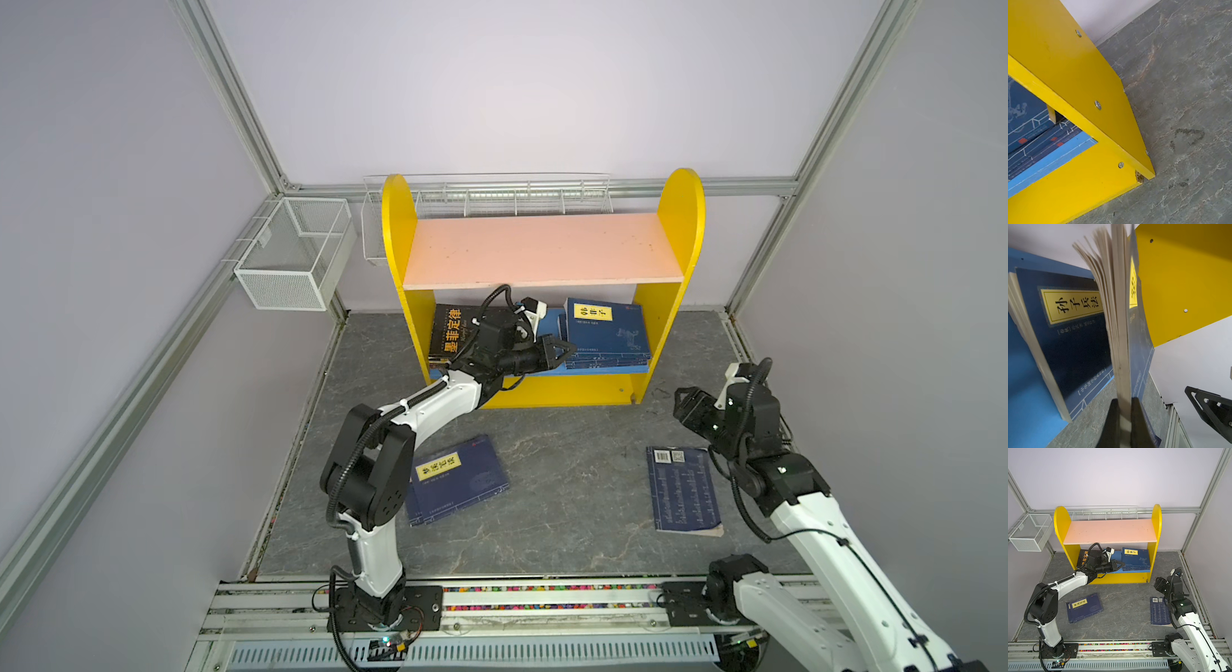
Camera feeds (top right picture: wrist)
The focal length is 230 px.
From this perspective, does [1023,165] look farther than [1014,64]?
Yes

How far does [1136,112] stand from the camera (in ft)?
1.29

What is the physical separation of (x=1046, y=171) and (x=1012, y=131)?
5.7 centimetres

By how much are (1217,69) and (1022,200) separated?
1.300 ft

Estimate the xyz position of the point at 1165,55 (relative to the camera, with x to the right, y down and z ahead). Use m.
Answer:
(0.080, -0.091, 0.423)

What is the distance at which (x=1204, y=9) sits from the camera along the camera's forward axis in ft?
1.40

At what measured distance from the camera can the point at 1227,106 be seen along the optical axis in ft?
1.06

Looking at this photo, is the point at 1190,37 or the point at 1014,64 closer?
the point at 1014,64

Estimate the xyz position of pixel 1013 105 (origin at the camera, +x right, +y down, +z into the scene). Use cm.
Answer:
(-10.1, -0.5, 22.0)

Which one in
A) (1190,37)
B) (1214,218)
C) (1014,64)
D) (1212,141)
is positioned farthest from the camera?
(1190,37)

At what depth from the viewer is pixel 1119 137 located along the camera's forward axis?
26.2 cm

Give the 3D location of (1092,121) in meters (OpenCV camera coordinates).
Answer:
(-0.025, 0.009, 0.209)

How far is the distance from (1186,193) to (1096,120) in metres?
0.16

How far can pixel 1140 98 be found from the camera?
1.331 ft

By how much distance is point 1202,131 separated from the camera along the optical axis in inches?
12.68

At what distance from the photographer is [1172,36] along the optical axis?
0.43 m

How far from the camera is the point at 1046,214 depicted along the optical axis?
0.37 m

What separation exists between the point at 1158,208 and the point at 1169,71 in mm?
213

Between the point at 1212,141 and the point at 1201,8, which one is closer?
the point at 1212,141

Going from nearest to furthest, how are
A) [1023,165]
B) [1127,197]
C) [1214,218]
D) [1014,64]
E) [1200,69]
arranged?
[1014,64]
[1023,165]
[1214,218]
[1127,197]
[1200,69]

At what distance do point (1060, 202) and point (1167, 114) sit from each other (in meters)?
0.22

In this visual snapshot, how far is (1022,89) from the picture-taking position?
0.733 ft

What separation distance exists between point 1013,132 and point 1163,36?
0.33 metres
